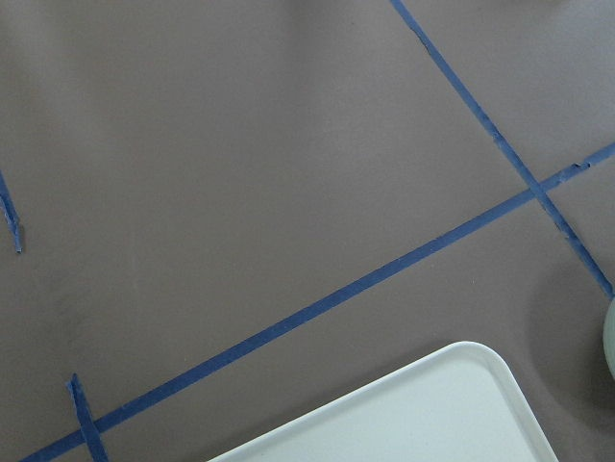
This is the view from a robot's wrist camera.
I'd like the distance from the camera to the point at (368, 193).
14.9 inches
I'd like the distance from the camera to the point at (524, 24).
17.5 inches
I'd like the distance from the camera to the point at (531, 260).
14.5 inches
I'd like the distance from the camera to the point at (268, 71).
16.1 inches
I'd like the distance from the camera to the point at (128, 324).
13.2 inches
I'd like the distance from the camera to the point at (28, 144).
14.7 inches
